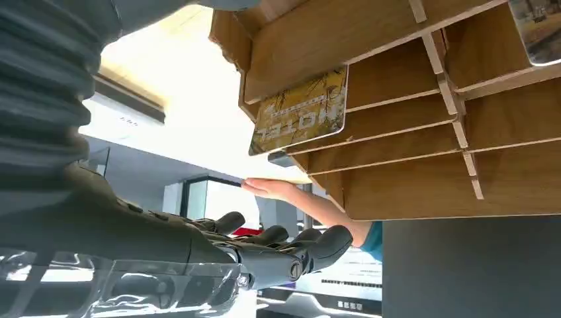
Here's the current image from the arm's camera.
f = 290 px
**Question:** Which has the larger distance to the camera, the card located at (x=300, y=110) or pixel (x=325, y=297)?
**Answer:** pixel (x=325, y=297)

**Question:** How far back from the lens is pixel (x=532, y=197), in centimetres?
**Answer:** about 17.3 centimetres

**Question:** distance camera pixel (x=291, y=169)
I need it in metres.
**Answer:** about 0.618 metres

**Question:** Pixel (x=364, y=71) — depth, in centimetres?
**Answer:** about 15.9 centimetres

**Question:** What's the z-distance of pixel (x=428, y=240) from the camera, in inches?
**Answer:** about 10.2 inches

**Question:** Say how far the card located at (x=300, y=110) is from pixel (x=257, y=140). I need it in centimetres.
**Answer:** about 2.8 centimetres

